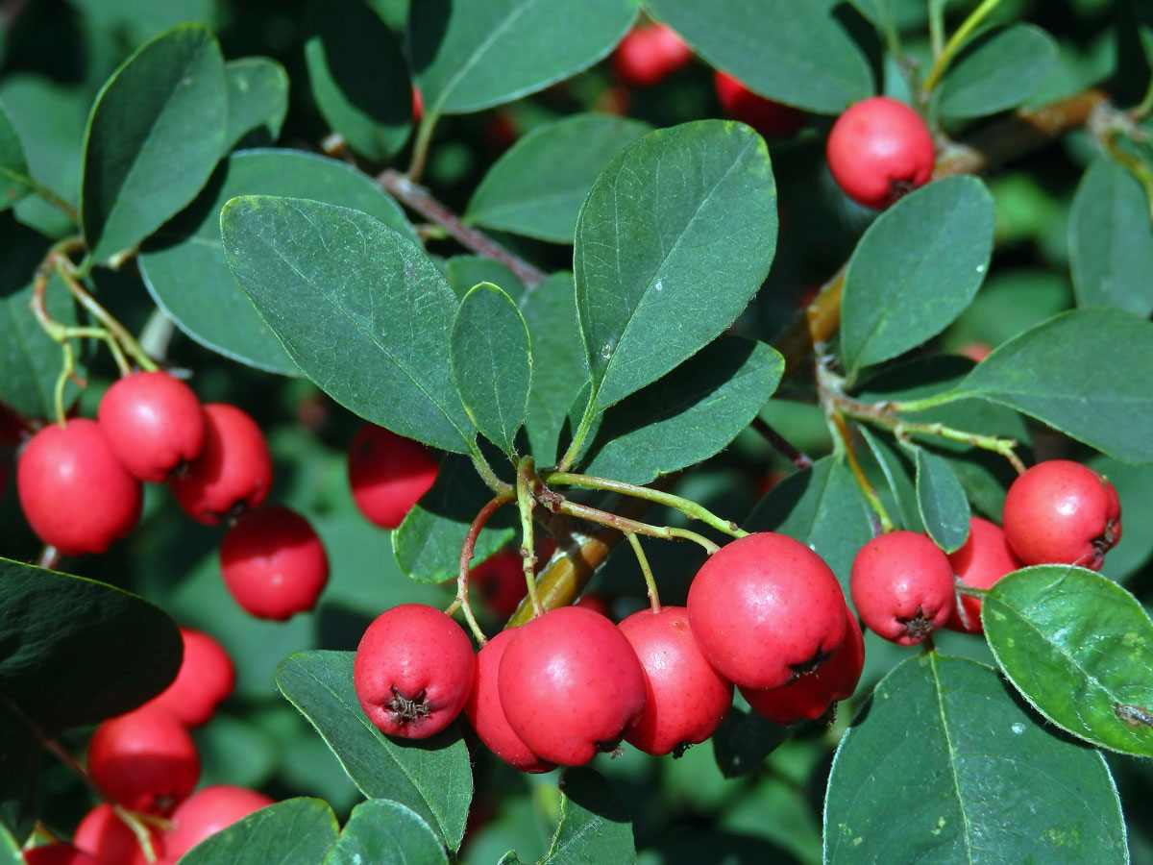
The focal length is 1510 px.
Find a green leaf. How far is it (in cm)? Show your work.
Position in the image: (670, 249)
Endpoints: (594, 408), (732, 122)
Apparent size = sqrt((732 - 594)^2 + (408 - 122)^2) = 318 px
Real size: about 2.0 cm
Depth = focal length * real size / apparent size = 1510 * 2.0 / 318 = 9.5 cm
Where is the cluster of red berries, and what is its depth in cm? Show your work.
Position in the image: (196, 473)
Endpoints: (39, 432), (325, 556)
Apparent size = sqrt((325 - 39)^2 + (556 - 432)^2) = 312 px
Real size: about 2.3 cm
Depth = focal length * real size / apparent size = 1510 * 2.3 / 312 = 11.1 cm
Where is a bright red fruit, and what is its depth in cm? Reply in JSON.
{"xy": [766, 610], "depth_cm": 8.6}
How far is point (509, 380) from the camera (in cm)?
9.5
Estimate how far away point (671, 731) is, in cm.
9.1
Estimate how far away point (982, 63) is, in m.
0.127
